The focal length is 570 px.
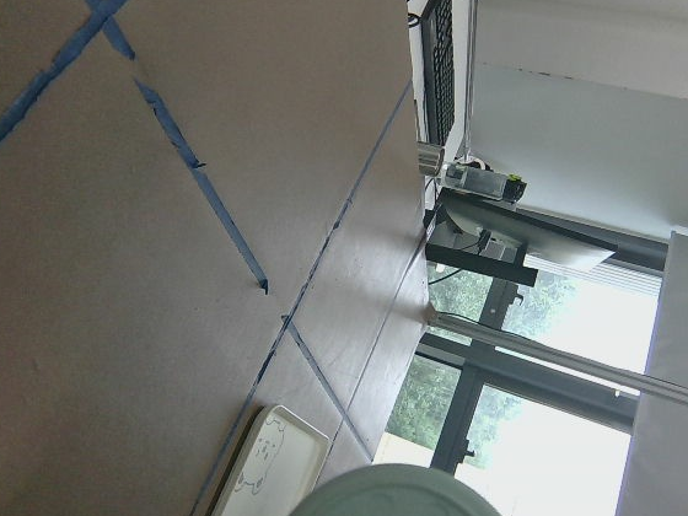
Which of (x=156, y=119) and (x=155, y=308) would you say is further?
(x=155, y=308)

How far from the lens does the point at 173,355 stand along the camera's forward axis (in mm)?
451

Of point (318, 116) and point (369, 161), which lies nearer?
point (318, 116)

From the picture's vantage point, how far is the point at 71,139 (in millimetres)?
308

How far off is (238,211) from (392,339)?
2.420 ft

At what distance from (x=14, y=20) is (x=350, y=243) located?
21.06 inches

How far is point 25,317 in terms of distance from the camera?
0.31 meters

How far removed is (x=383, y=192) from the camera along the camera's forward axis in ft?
2.76

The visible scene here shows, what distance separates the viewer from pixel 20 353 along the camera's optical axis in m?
0.31

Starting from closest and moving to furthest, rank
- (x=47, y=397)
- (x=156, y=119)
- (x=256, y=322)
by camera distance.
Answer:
(x=47, y=397)
(x=156, y=119)
(x=256, y=322)

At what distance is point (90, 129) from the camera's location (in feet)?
1.04

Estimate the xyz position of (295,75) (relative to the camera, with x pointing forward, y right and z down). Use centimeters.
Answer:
(51.0, -4.3, -16.1)

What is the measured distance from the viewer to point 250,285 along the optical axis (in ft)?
1.76

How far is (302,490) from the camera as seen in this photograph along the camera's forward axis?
86.3cm

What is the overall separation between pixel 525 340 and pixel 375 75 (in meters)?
0.92

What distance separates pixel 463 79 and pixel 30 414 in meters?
1.44

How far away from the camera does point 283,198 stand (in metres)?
0.55

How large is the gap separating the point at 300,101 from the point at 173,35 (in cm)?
18.4

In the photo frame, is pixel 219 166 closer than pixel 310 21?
Yes

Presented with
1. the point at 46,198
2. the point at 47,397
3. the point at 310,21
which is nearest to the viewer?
the point at 46,198

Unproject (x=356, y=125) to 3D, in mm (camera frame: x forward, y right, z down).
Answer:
(671, 15, -154)

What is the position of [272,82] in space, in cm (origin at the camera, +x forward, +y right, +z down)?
(47.6, -5.9, -14.4)

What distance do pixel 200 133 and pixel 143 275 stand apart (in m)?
0.11
